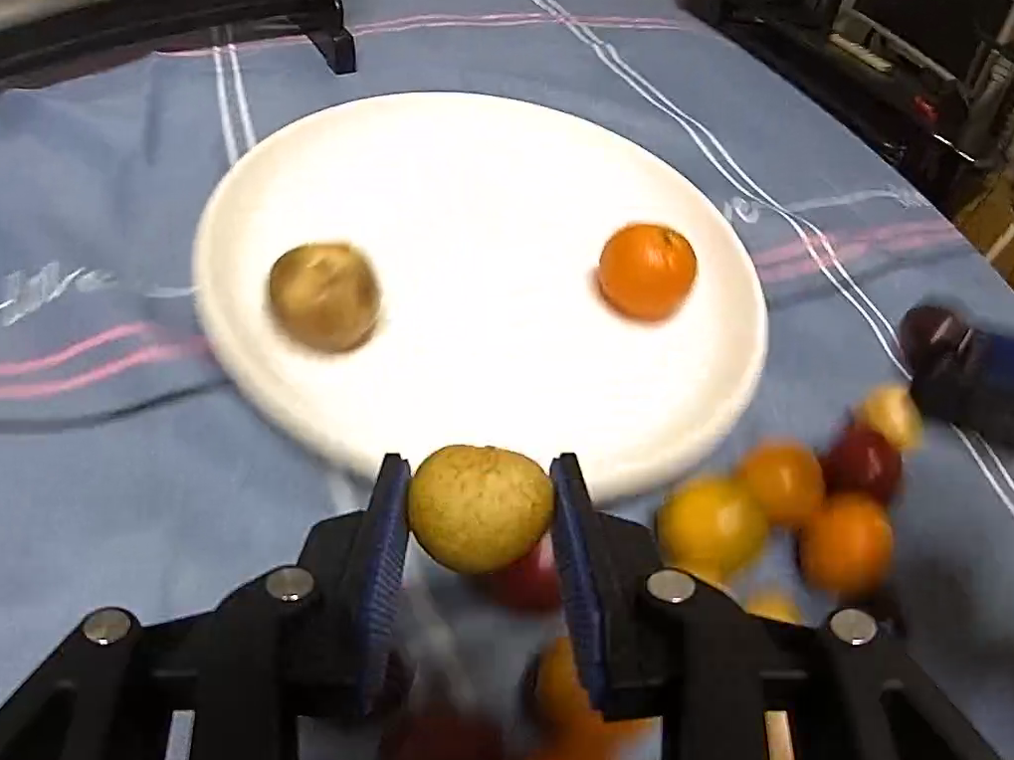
Would it be wrong to deny that the brownish pear @ (325,297) is to the right of the yellowish-brown pear @ (480,506), from the camera's perspective? Answer: no
If the yellowish-brown pear @ (480,506) and the brownish pear @ (325,297) swapped places, would the yellowish-brown pear @ (480,506) end up closer to the camera than it is now? Answer: no
If the arm is centered on the yellowish-brown pear @ (480,506) and needs to be centered on the orange @ (647,271), does it move right or left in the camera view? Answer: right
Would rotating the camera to the left push the brownish pear @ (325,297) further from the centre of view? Answer: no
